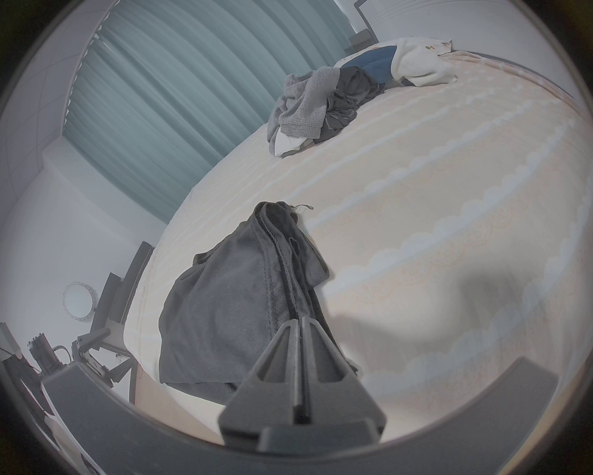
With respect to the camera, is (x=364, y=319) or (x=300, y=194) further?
(x=300, y=194)

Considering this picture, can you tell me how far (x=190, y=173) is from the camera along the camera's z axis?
1.587 meters

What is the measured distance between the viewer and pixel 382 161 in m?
0.164

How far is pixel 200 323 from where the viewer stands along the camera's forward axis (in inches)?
5.59

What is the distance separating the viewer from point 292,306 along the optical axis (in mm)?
109

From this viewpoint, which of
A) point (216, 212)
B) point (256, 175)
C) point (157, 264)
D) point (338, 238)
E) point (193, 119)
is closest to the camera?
point (338, 238)

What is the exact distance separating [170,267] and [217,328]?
18.11 inches

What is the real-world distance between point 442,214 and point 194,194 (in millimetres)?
1303

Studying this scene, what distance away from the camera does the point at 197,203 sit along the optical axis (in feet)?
2.335

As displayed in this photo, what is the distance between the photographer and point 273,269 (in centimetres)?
13.2

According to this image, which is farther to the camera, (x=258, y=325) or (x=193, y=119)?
(x=193, y=119)

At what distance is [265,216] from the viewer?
150mm

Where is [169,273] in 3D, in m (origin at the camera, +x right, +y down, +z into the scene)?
(-0.397, 0.112, 0.417)

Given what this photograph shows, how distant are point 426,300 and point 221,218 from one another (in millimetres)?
388

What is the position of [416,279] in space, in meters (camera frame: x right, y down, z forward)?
(0.081, 0.028, 0.090)

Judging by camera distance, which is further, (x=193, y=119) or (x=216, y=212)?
(x=193, y=119)

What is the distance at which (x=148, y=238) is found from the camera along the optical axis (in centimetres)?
187.4

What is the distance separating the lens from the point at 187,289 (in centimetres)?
19.4

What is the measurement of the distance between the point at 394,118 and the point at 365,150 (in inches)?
3.88

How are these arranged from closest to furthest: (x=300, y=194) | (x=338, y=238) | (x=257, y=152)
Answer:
(x=338, y=238)
(x=300, y=194)
(x=257, y=152)

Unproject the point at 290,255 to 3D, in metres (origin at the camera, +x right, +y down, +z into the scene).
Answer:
(-0.005, 0.015, 0.136)

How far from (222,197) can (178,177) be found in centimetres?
175.6

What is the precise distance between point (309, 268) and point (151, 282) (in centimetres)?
78.7
